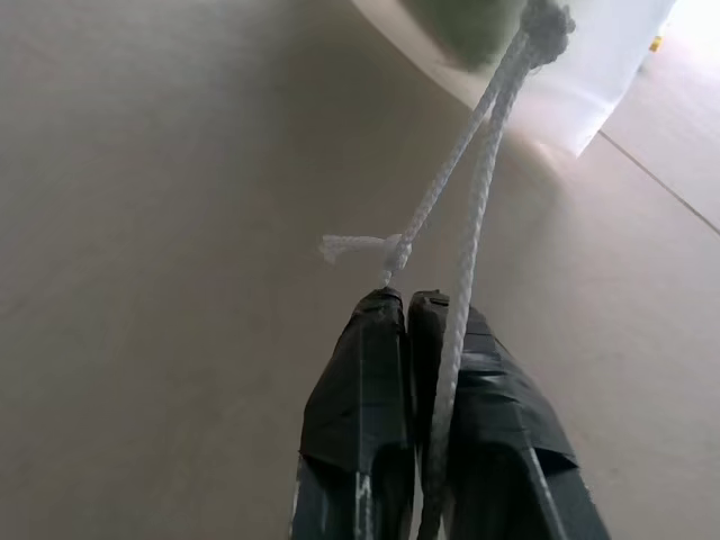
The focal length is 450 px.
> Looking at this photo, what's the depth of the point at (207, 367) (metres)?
It's 0.12 m away.
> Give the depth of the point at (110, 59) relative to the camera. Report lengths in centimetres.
It's roughly 17 cm from the lens.
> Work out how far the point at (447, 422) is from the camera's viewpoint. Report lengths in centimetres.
I'd estimate 6 cm.
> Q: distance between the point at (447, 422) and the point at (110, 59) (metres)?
~0.19 m
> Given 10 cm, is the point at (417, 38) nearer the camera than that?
Nope
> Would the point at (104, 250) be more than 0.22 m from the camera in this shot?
Nope
